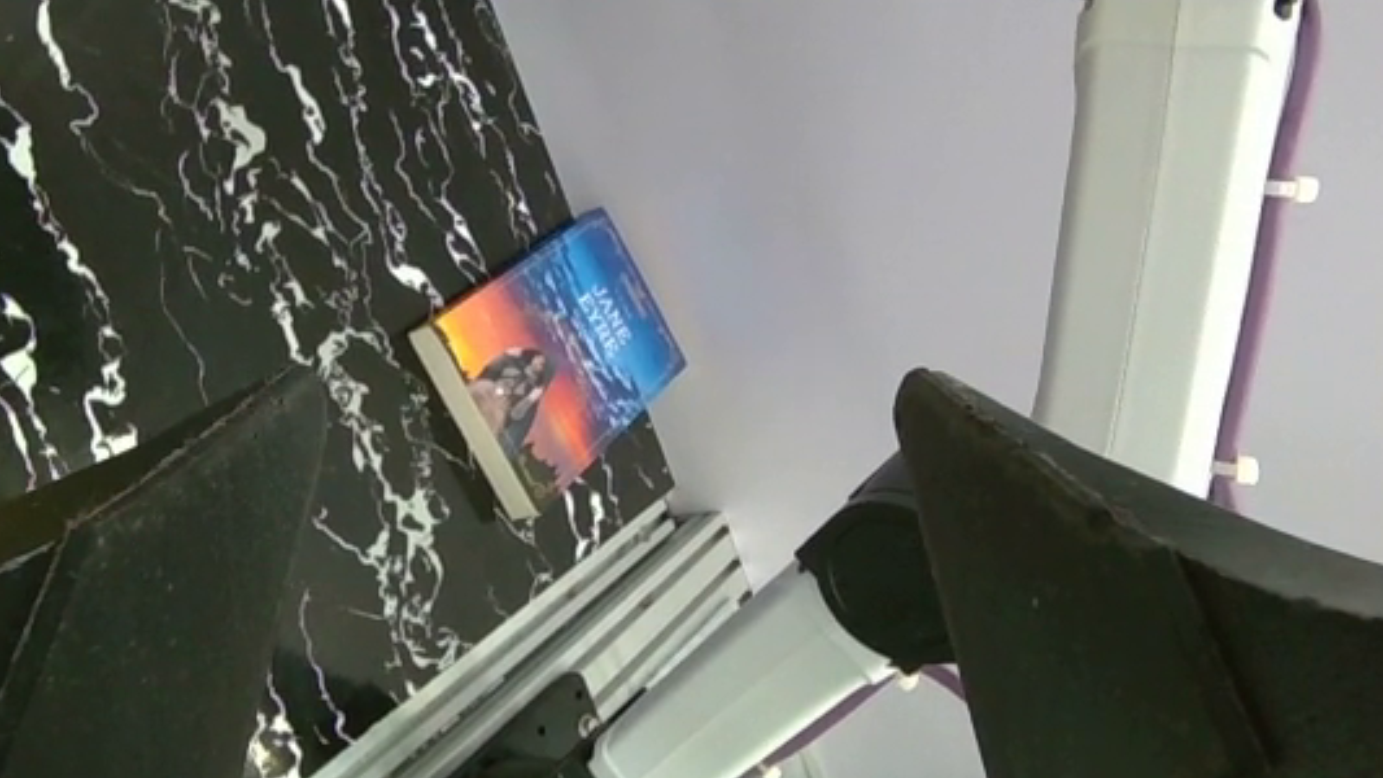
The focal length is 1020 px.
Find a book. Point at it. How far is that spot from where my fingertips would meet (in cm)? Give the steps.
Where the fingertips would meet: pixel (619, 392), depth ~ 14.9 cm
Book: pixel (556, 353), depth ~ 71.7 cm
Ahead = object depth - fingertip depth = 71.7 - 14.9 = 56.8 cm
Right of the fingertips ~ -5.2 cm
Down from the fingertips ~ 4.6 cm
Straight-line distance = sqrt(ahead**2 + right**2 + down**2) = sqrt(56.8**2 + (-5.2)**2 + 4.6**2) = 57.2 cm
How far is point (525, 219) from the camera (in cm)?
76.8
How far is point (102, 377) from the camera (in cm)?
50.6
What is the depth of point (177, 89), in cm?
57.9
